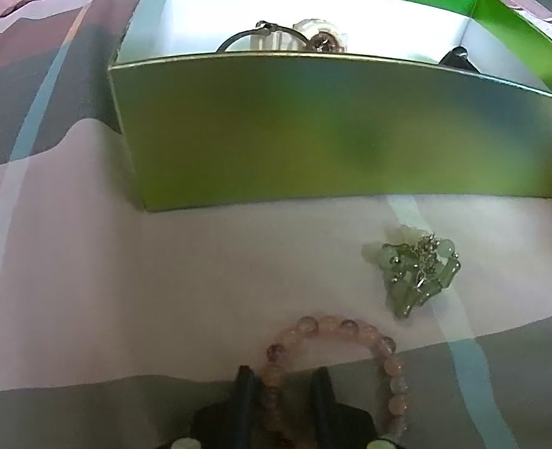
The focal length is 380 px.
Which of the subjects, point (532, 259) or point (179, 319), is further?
point (532, 259)

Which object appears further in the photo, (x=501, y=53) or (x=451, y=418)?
(x=501, y=53)

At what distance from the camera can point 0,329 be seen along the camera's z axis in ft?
0.39

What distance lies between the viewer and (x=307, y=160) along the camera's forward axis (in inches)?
5.90

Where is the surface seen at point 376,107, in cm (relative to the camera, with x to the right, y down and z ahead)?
(3.7, -4.4, 13.2)

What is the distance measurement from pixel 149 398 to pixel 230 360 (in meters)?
0.03

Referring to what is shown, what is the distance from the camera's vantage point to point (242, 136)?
13.5 centimetres

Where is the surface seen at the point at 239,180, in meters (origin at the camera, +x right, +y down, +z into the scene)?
(-0.015, -0.018, 0.154)

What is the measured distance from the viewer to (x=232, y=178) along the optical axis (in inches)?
6.00

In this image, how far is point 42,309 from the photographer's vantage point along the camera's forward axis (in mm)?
127

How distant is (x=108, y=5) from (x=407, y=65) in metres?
0.36

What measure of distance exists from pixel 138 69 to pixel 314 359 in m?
0.11

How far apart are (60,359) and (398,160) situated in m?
0.16

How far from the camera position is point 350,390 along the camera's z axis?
119mm

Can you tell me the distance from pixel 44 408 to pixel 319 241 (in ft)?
0.42

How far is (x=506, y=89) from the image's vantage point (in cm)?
12.7

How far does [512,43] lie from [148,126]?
29.8 centimetres

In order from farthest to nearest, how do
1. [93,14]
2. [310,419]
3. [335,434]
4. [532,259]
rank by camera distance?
1. [93,14]
2. [532,259]
3. [310,419]
4. [335,434]

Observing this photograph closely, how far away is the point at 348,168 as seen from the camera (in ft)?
0.52

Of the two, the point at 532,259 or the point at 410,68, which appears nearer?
the point at 410,68

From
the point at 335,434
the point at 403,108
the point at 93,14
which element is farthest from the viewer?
the point at 93,14

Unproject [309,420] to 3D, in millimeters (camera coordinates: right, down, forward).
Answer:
(11, 64, 112)

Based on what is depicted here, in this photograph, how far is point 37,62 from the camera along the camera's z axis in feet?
0.84
